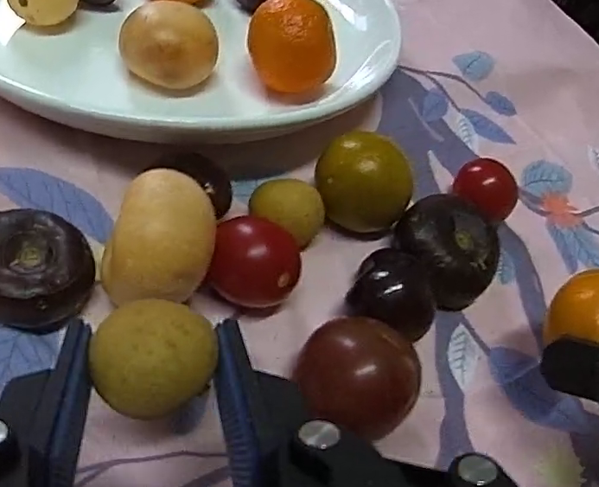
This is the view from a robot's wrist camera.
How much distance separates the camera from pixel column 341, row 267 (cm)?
20.5
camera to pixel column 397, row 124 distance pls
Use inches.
10.5
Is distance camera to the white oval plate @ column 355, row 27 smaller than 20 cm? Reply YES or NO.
NO
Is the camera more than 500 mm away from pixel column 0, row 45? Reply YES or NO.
NO
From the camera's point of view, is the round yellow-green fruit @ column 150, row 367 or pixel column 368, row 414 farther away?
pixel column 368, row 414
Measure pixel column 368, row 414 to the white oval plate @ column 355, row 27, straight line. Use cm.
22.5
